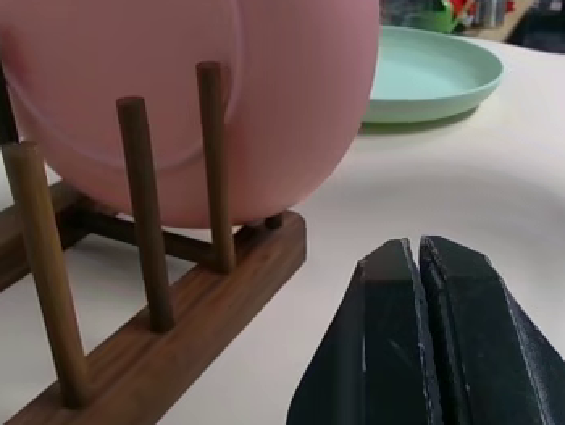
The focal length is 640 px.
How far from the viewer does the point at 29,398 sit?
0.213 meters

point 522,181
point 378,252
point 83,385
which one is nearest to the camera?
point 378,252

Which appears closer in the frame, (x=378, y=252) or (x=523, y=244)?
(x=378, y=252)

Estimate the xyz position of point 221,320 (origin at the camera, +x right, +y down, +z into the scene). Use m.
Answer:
(-0.021, 0.038, 0.227)

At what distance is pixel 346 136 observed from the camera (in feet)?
0.736

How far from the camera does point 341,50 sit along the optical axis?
20.0cm

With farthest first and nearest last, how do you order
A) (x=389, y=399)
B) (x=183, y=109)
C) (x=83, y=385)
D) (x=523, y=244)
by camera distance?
1. (x=523, y=244)
2. (x=183, y=109)
3. (x=83, y=385)
4. (x=389, y=399)

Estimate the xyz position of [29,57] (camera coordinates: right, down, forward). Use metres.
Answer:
(-0.096, -0.060, 0.254)

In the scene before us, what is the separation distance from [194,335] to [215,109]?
7.5cm

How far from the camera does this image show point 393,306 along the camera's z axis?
0.074 metres

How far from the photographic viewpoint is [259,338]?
23.6 centimetres

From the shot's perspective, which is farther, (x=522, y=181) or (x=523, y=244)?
(x=522, y=181)

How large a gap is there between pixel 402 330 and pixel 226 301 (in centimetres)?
16.4

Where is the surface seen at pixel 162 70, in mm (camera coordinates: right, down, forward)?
(-41, -49, 224)

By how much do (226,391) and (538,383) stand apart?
161 millimetres

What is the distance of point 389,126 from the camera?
0.421m

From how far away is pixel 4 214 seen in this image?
0.284 meters

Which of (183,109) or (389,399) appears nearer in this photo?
(389,399)

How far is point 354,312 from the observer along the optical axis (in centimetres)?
7.5

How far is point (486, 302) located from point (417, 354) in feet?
0.040

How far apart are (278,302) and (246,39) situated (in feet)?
0.344

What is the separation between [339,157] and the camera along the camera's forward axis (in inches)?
9.19
